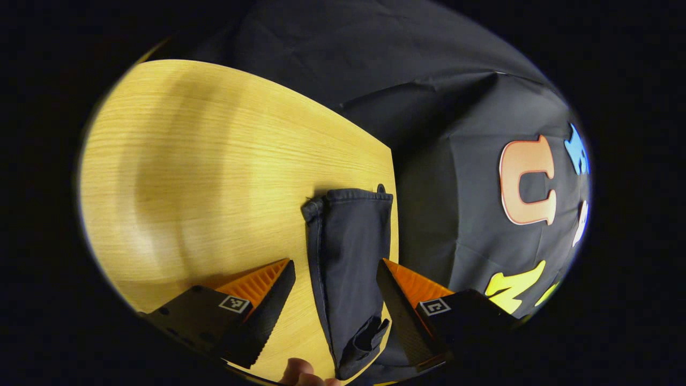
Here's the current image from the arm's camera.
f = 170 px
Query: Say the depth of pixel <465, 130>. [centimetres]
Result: about 35.2 cm
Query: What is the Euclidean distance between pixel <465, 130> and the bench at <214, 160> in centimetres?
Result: about 53.9 cm
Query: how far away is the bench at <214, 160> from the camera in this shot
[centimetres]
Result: about 9.6 cm
